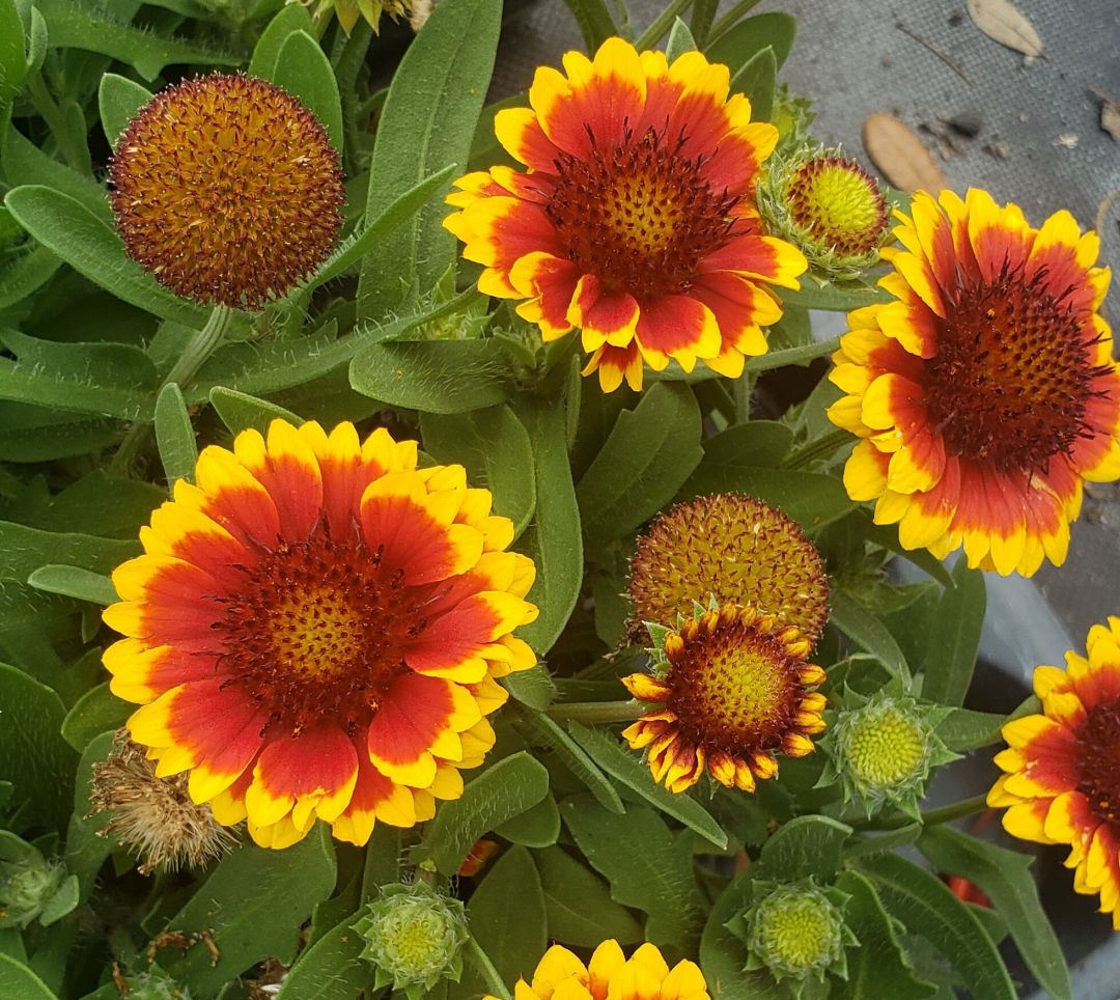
whether the small flower head @ (x=227, y=189) is farther from the viewer than the fuzzy green leaf @ (x=251, y=911)
(yes/no) Answer: no
Tell me how far into the scene the red and yellow flower @ (x=319, y=632) sits, measured from the camera. Answer: 251 mm
Tell me the distance between the camera and the green leaf @ (x=550, y=523). Answer: 289 mm
